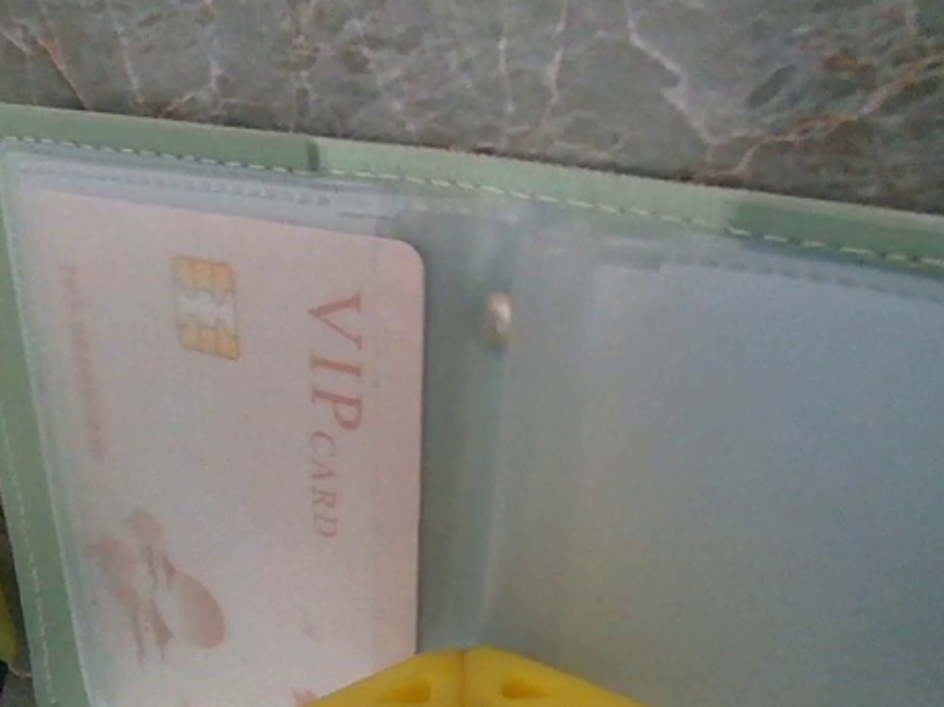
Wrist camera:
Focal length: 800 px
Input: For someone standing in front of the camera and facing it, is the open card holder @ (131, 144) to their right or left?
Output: Right
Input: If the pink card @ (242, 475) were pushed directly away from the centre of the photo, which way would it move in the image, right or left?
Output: Left
